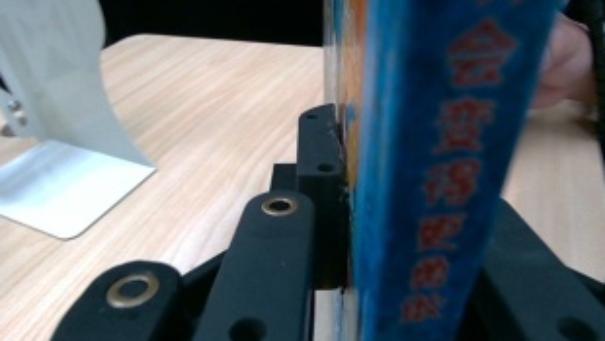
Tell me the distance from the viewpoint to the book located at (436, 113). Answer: 4.1 cm.
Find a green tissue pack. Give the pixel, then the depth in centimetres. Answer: Not in the image.
